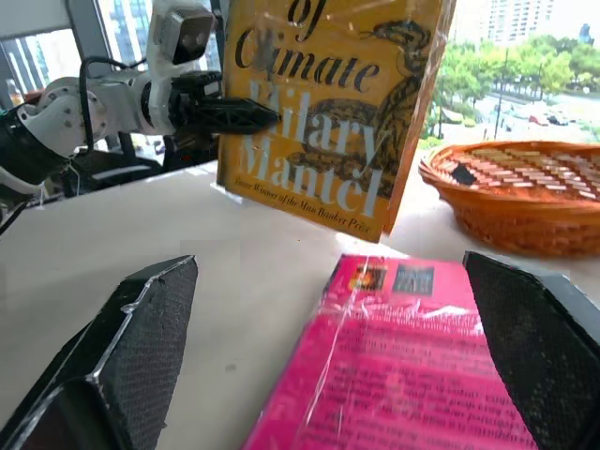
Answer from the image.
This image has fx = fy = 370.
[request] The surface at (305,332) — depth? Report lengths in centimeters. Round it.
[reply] 25 cm from the camera.
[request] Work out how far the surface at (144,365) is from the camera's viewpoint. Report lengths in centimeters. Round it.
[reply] I'd say 7 cm.
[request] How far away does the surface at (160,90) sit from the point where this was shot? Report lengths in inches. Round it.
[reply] 12 in or so.
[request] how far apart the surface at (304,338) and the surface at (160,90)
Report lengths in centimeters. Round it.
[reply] Just about 23 cm.
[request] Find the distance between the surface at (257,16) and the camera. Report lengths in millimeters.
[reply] 260 mm from the camera.
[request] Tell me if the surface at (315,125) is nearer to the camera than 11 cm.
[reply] No.
